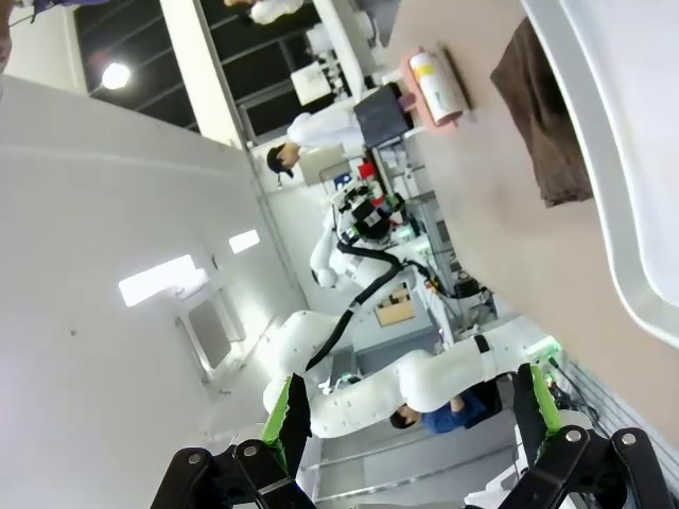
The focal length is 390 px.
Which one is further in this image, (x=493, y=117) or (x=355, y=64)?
(x=355, y=64)

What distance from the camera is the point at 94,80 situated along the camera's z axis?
4386 millimetres

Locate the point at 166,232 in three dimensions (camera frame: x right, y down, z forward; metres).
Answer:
(-1.290, -0.259, 2.784)

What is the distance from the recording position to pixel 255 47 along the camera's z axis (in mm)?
4986

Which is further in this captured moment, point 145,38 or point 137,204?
point 145,38

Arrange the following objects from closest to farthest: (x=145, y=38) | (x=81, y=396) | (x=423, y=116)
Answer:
(x=423, y=116) → (x=81, y=396) → (x=145, y=38)

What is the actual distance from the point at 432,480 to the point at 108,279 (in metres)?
2.979

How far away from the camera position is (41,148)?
5.358 ft

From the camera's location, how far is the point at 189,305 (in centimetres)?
274.9

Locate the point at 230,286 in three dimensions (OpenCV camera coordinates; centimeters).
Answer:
(-97.8, 19.3, 358.5)

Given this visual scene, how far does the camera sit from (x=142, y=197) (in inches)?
102.21

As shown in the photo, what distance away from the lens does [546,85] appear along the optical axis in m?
0.271

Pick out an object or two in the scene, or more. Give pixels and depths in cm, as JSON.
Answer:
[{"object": "tray", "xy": [627, 160], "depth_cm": 21.8}]

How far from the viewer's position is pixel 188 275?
2.908m

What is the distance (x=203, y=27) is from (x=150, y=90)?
4.021 ft

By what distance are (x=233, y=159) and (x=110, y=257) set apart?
10.943 ft

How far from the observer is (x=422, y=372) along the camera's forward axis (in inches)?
31.26

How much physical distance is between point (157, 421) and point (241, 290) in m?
2.012
